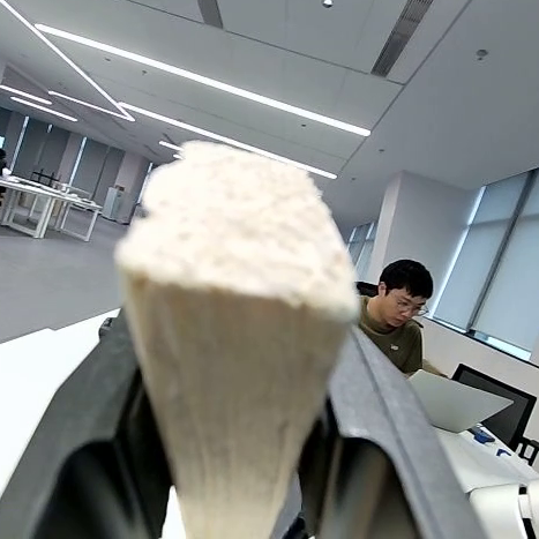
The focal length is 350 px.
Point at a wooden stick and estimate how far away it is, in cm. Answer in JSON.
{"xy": [238, 272], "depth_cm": 5.3}
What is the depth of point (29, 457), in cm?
5.7
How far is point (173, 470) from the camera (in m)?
0.068
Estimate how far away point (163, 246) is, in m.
0.055
